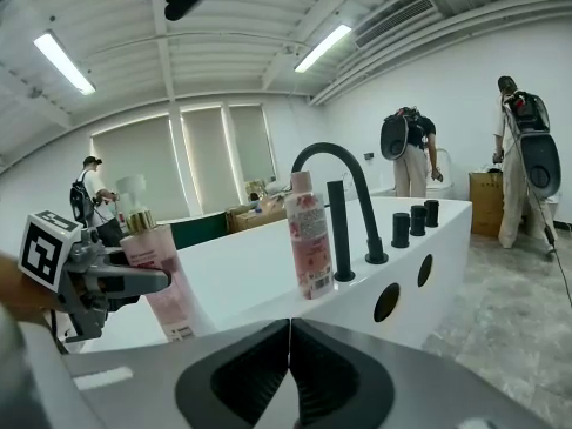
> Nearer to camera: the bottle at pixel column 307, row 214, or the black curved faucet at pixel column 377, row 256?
The bottle
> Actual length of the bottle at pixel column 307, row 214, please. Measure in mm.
Around 197 mm
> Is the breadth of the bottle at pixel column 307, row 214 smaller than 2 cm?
No
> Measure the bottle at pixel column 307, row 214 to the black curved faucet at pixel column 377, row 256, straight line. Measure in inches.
Around 7.9 in
